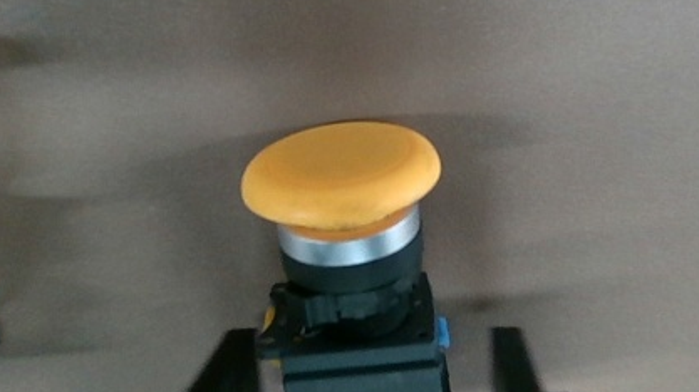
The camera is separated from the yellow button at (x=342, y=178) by 127 mm.
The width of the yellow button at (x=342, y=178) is 39 mm.
